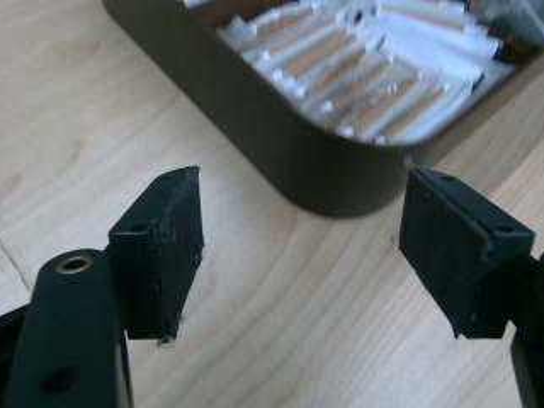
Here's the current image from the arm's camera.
Taking the spot at [167, 376] as the closer one, how much farther is the spot at [277, 21]? (Unit: inches)
=> about 1.3 inches
How much more depth does the spot at [162, 62] have than the spot at [398, 271]? (Unit: inches)
=> about 1.5 inches
How far is the spot at [162, 62] located from the spot at [128, 31]? (Unit: inches)
=> about 1.5 inches
Estimate the distance from the camera to the spot at [191, 294]. (Unit: inches)
=> about 6.4 inches
What distance separates the spot at [266, 208] from the camera? (Unit: inches)
=> about 7.3 inches
So how far away from us is the spot at [128, 31] in this picture? (Unit: inches)
=> about 9.0 inches
How far off is the spot at [167, 376] from the spot at [398, 271]? (Unit: inches)
=> about 4.4 inches
